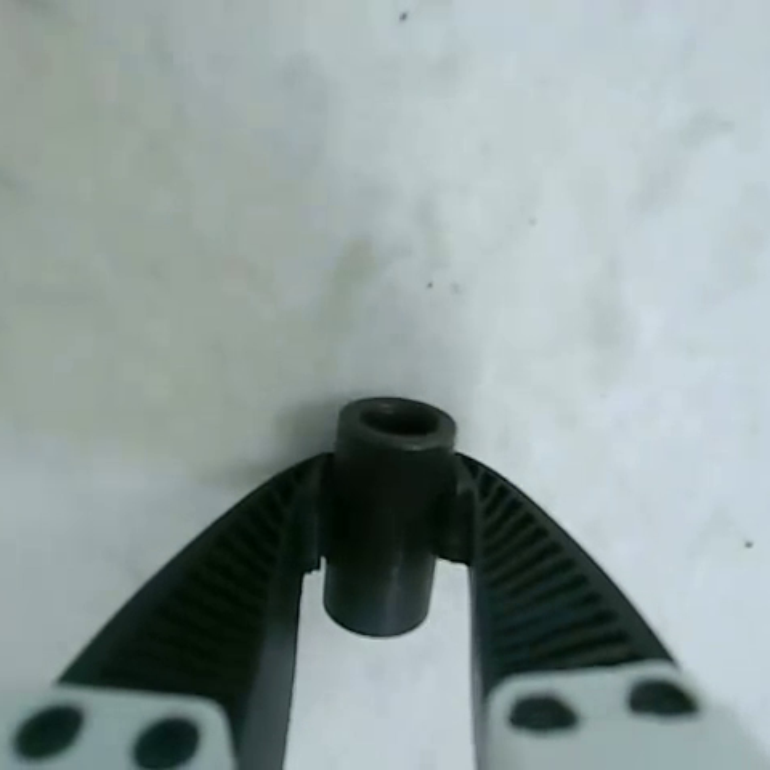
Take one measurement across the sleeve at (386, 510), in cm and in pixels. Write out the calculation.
Real size ≈ 4.3 cm
Endpoints: (365, 634), (406, 399)
Size in pixels = sqrt((406 - 365)^2 + (634 - 399)^2) = 239 px
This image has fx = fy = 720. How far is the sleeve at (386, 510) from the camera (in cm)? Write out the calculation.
Distance from the camera = focal length * real size / size in pixels = 720 * 4.3 / 239 = 13.0 cm
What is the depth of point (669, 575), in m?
0.16
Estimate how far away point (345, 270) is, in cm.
13.0
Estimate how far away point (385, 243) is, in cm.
12.9
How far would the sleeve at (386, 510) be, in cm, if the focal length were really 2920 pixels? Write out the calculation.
Distance from the camera = focal length * real size / size in pixels = 2920 * 4.3 / 239 = 52.5 cm
